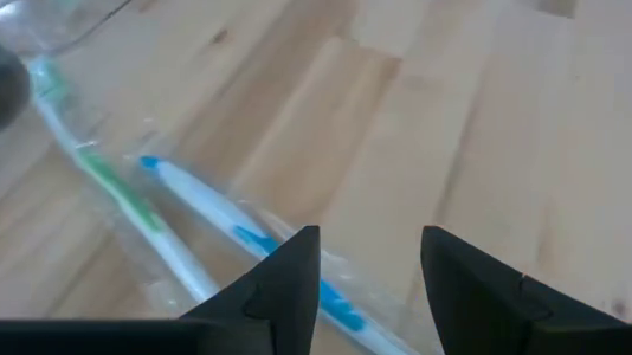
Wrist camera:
- Give an estimate of the distance between the point at (163, 275) and the blue toothbrush at (257, 241). (in cm) Reply in plain English.
- The distance of the point at (163, 275) from the blue toothbrush at (257, 241) is about 4 cm.
- Depth reading at the green toothbrush at (116, 182) in cm? Reply in plain English.
- From the lens, the green toothbrush at (116, 182) is about 18 cm away.
- distance from camera to the blue toothbrush at (257, 241) in cm? Reply in plain English.
- The z-distance from the camera to the blue toothbrush at (257, 241) is 16 cm.
